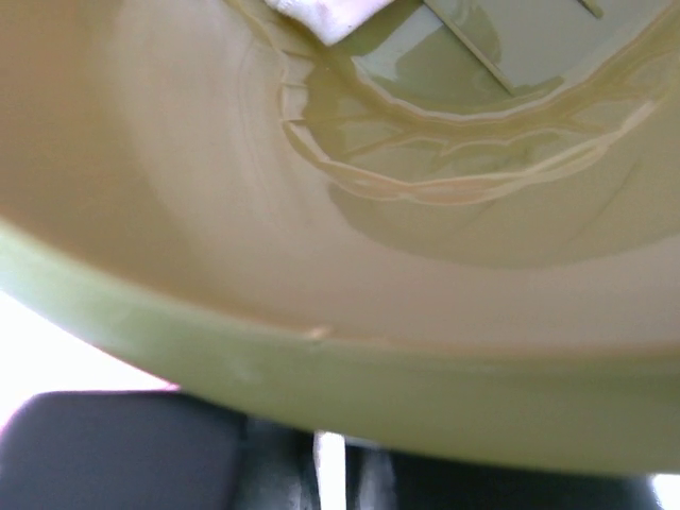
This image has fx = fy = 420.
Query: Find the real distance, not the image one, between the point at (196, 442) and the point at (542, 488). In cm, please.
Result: about 3.0 centimeters
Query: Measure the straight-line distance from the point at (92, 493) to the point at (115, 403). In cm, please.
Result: about 0.7 centimeters
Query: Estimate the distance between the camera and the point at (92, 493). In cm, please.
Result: about 3.0 centimeters
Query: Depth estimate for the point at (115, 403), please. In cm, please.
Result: about 3.5 centimeters
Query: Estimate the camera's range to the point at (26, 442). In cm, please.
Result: about 3.2 centimeters
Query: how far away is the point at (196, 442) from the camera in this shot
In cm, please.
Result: about 4.0 centimeters
